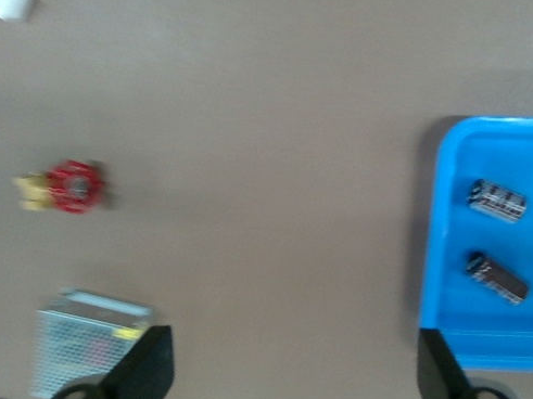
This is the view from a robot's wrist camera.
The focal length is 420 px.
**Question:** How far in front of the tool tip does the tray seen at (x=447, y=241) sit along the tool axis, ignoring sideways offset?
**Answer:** 0.27 meters

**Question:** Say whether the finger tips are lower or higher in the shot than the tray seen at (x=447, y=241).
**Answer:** Lower

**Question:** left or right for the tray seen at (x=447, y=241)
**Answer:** Right

